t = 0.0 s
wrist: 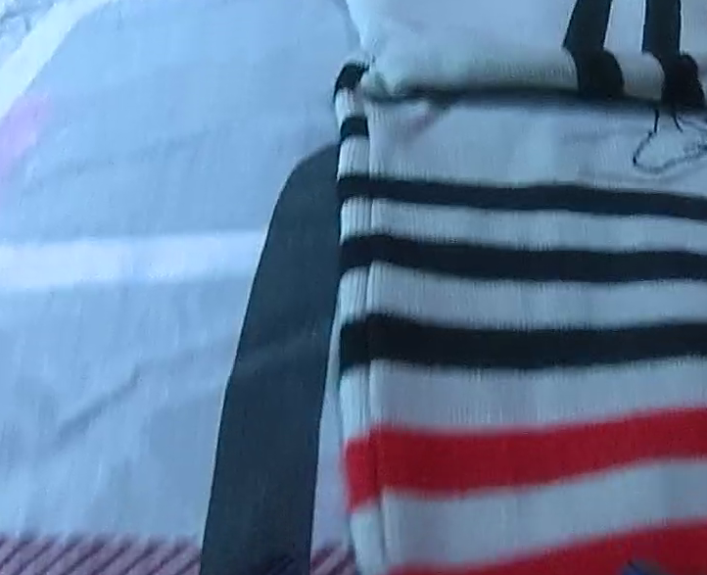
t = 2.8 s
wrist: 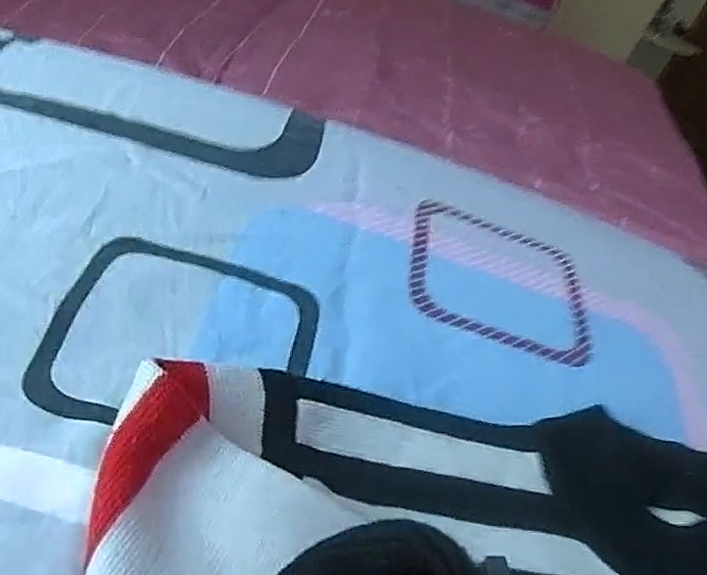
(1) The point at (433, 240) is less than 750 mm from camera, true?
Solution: Yes.
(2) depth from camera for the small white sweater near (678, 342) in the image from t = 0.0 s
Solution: 188 mm.
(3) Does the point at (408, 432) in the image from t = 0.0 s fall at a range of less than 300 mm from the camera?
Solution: Yes.
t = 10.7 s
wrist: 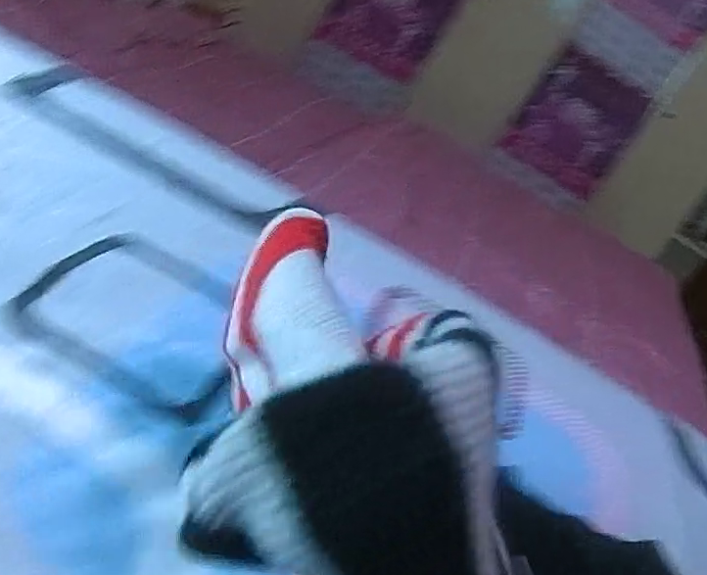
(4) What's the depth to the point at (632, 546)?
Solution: 360 mm.
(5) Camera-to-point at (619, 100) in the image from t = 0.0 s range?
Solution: 282 mm.
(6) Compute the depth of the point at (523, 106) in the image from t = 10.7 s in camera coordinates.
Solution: 2393 mm.
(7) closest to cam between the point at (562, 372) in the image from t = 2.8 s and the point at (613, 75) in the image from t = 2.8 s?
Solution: The point at (562, 372) in the image from t = 2.8 s.
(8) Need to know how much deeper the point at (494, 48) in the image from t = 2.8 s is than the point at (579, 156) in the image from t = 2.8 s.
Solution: 324 mm.
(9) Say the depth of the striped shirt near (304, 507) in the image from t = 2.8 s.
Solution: 230 mm.
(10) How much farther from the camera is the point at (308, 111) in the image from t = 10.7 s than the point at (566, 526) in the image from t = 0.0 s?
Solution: 1559 mm.
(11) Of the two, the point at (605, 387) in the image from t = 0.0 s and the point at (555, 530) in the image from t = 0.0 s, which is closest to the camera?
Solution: The point at (555, 530) in the image from t = 0.0 s.
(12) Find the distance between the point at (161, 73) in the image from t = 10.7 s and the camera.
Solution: 1491 mm.
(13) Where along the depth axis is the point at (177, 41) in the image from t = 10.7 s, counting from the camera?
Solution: 1735 mm.
